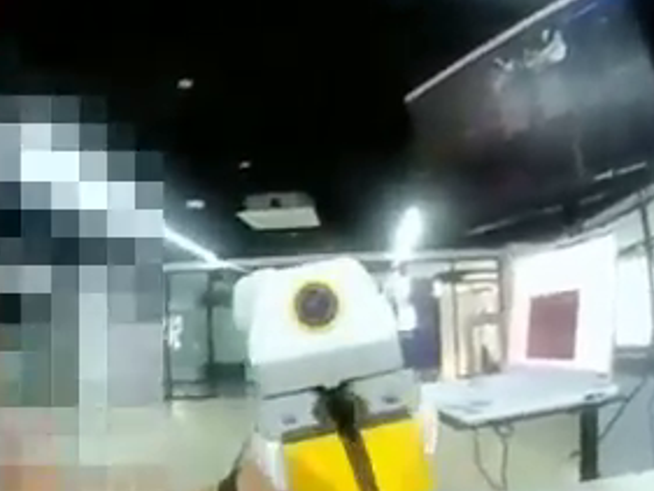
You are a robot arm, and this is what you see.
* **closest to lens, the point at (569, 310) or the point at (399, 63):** The point at (569, 310).
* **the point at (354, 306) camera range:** 24.0 cm.
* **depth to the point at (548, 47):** 72.4 cm.
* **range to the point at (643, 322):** 387.7 cm.
